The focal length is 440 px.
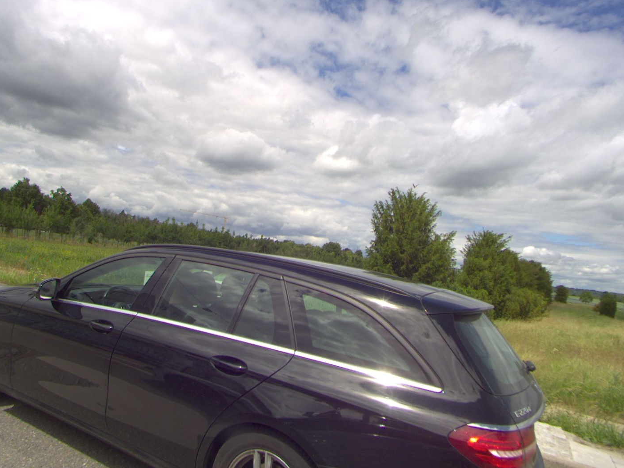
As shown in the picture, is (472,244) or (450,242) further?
(472,244)

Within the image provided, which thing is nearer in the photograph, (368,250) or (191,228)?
(368,250)

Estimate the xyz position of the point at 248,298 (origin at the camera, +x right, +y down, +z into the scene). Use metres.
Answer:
(-0.53, 0.52, 3.61)

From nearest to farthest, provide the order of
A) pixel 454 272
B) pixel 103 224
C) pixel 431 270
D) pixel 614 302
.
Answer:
pixel 431 270
pixel 454 272
pixel 614 302
pixel 103 224

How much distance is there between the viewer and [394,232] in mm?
16713

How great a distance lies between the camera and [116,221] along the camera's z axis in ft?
203

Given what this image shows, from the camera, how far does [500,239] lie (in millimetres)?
30951

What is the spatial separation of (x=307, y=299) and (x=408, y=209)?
1474 centimetres

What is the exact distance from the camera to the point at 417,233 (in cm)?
1572

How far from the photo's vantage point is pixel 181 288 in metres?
2.70

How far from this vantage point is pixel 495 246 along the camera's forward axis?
30.1 meters

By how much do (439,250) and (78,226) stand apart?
61.8 m

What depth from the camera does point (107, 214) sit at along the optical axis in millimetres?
60935

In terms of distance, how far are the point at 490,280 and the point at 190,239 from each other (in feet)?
189

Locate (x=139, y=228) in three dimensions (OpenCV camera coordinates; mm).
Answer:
(-28109, -965, 69317)

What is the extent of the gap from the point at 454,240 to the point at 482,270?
12026mm

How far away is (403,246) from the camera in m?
15.9

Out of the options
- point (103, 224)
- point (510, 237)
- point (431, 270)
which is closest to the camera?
point (431, 270)

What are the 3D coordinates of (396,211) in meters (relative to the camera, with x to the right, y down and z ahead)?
(2.91, -0.74, 15.68)

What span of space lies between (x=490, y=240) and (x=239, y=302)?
29631 millimetres

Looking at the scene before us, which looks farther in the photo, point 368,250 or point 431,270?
point 368,250

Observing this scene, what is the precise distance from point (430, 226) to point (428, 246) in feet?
3.43

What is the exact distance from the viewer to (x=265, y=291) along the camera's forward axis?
2520 mm
